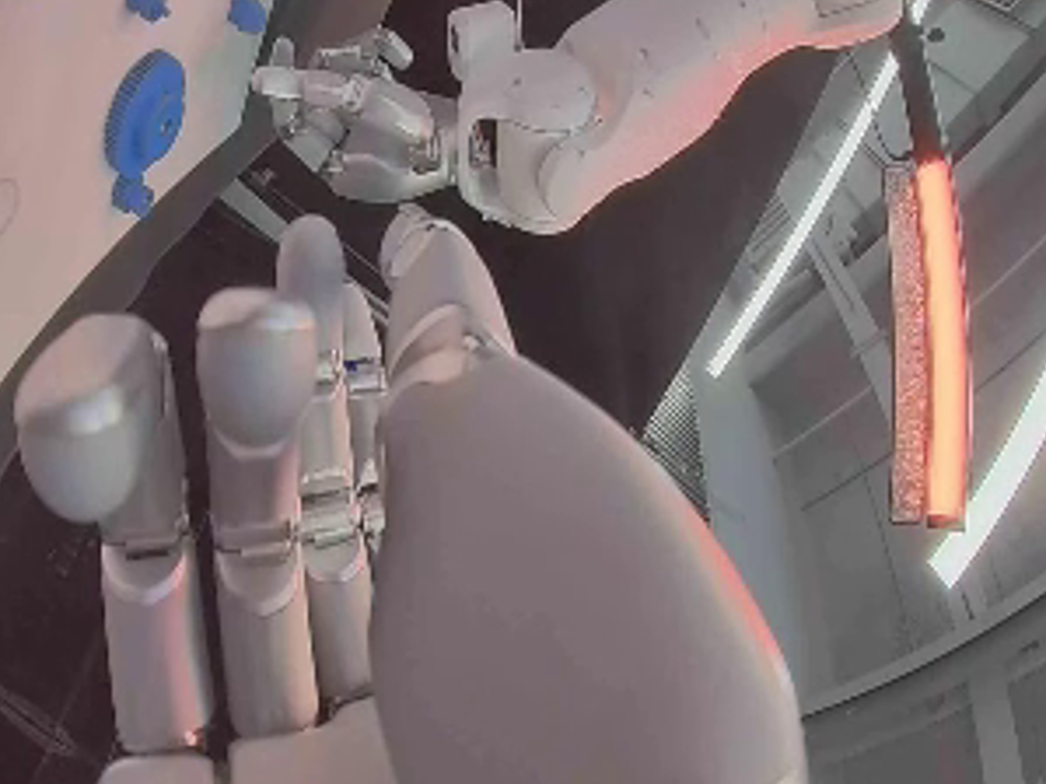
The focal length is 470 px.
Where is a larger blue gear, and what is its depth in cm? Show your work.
Location: (148, 106)
Endpoints: (125, 177), (166, 54)
Apparent size = √((166 − 125)² + (177 − 54)²) = 130 px
True size ≈ 6.1 cm
Distance from the camera = focal length × true size / apparent size = 470 × 6.1 / 130 = 22.1 cm
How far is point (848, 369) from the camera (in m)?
2.418
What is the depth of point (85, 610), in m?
0.609
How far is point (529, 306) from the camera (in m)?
1.260
